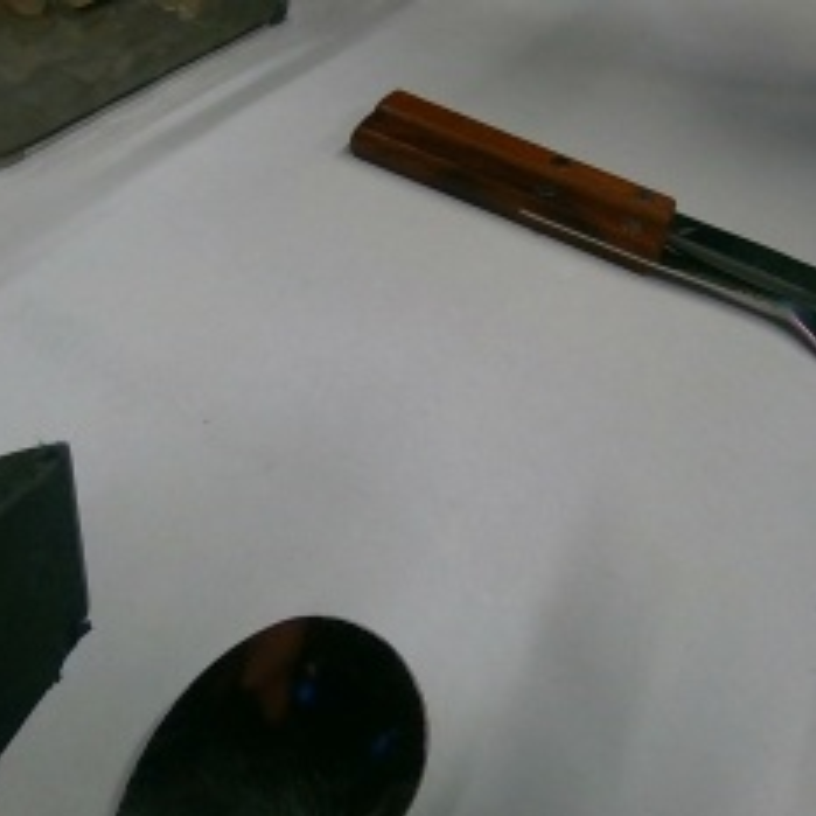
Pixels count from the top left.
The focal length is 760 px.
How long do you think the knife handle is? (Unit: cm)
9.6
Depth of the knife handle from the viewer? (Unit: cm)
21.8
